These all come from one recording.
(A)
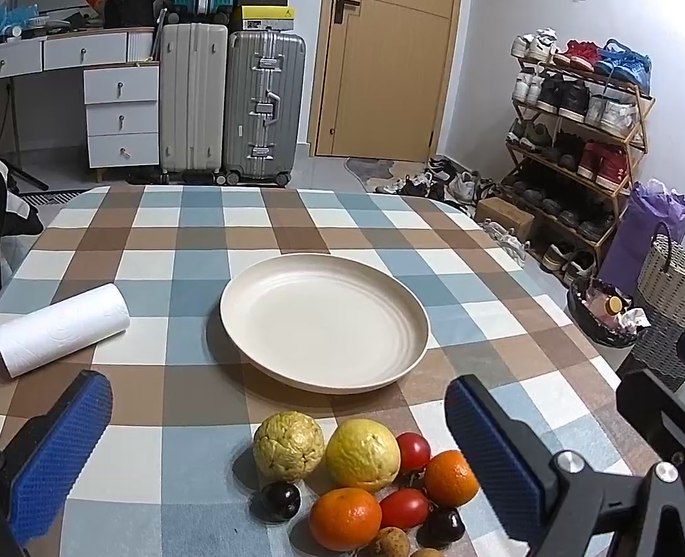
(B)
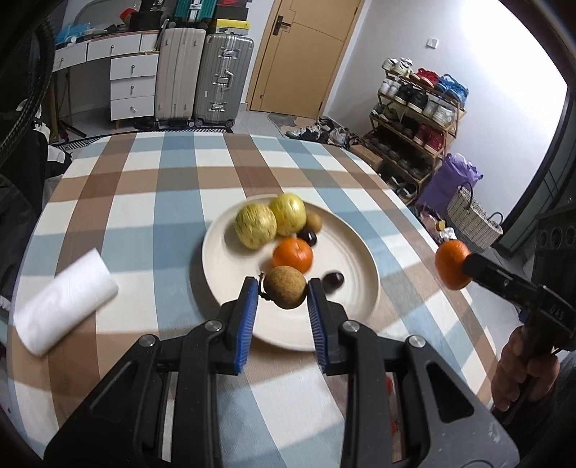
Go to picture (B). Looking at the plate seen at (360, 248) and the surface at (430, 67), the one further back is the surface at (430, 67).
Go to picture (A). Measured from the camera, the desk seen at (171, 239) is 0.563 metres away.
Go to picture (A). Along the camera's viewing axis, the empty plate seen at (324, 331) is 0.449 metres out.
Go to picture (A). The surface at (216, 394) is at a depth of 0.350 metres.
